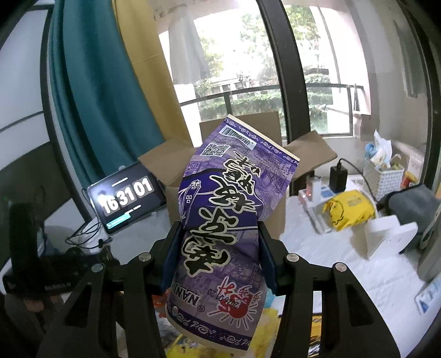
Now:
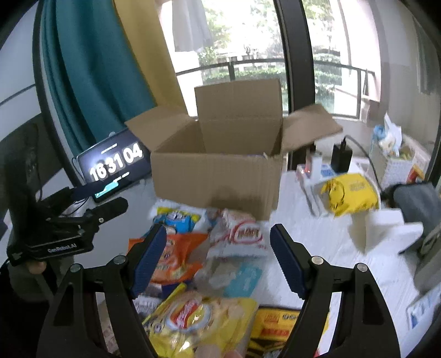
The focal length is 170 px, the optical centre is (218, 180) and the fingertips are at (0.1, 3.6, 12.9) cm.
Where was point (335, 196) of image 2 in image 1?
[335, 213]
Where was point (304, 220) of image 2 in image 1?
[309, 238]
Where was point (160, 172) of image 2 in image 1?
[175, 205]
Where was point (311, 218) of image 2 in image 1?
[315, 235]
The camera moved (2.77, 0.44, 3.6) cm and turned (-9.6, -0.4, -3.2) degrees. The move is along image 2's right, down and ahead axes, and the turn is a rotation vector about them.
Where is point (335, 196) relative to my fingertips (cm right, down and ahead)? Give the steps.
Same point in image 1: (335, 213)
Lens distortion: too large to triangulate
Depth by eye ≈ 24.8 cm
Right of the camera ≈ 20.7 cm
Down from the camera ≈ 2.8 cm
From the fingertips = (right, down, depth) - fingertips = (20.7, 2.8, 24.8) - (0.1, 3.6, 12.9) = (20.6, -0.8, 11.9) cm
Would the fingertips close on that exact spot? no
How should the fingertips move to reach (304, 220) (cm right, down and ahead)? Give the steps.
Same point in image 1: (309, 238)
Lens distortion: too large to triangulate
Depth by eye ≈ 29.3 cm
Right of the camera ≈ 16.7 cm
Down from the camera ≈ 7.7 cm
From the fingertips = (right, down, depth) - fingertips = (16.7, 7.7, 29.3) - (0.1, 3.6, 12.9) = (16.6, 4.1, 16.4) cm
Would the fingertips close on that exact spot? no
